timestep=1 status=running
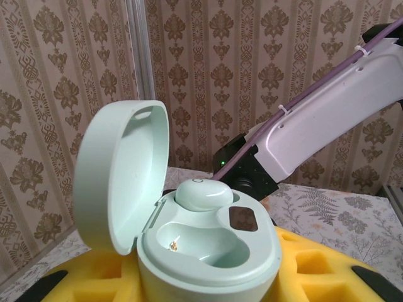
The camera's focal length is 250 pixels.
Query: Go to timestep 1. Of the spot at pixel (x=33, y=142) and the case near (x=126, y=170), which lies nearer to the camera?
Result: the case near (x=126, y=170)
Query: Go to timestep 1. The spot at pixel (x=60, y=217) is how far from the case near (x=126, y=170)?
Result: 0.606 m
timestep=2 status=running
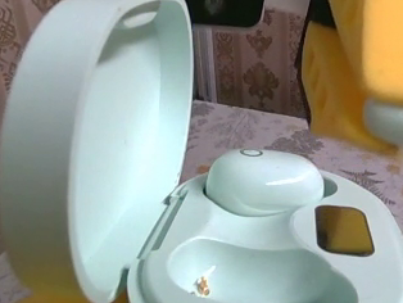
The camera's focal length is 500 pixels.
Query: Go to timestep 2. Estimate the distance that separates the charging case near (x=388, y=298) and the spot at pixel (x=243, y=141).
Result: 0.673 m
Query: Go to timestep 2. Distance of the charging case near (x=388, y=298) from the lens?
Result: 0.060 m
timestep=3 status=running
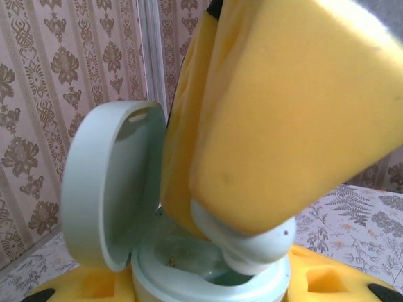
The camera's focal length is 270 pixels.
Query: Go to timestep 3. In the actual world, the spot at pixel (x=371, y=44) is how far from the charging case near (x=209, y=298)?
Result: 0.049 m
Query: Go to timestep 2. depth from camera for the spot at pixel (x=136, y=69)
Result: 0.087 m
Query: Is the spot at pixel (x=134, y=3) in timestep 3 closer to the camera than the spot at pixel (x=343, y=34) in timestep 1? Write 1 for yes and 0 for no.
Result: 0
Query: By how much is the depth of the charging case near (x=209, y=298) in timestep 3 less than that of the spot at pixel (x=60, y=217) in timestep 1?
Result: 0.523 m
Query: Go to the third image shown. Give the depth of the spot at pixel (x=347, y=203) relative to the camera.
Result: 0.583 m
